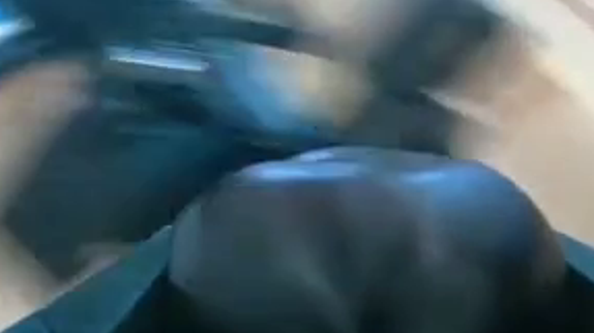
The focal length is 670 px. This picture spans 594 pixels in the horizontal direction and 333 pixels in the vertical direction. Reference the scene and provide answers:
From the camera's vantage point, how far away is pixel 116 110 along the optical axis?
0.491 feet

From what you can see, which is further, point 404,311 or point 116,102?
point 116,102

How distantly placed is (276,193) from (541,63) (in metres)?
0.297

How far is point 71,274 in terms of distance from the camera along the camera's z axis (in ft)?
0.527

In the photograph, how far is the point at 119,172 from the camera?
152 mm

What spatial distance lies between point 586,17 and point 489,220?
31.9cm

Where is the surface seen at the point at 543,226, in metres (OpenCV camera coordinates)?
(0.032, 0.008, 0.087)

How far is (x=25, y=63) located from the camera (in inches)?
25.30

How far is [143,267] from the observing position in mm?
88

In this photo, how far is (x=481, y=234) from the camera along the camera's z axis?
0.260ft

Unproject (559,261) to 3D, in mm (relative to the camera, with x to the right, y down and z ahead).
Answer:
(34, 12, 87)

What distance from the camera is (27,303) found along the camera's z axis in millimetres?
377

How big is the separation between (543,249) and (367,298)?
0.082 feet

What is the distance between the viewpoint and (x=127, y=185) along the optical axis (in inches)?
5.99

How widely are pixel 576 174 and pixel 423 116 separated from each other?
150mm

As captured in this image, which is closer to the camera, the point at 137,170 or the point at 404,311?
the point at 404,311

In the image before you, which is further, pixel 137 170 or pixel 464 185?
pixel 137 170

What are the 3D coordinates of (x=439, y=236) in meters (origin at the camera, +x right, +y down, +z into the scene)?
(0.017, 0.008, 0.078)

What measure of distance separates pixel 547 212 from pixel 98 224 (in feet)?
0.637

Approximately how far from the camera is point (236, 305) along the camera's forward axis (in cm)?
7.9
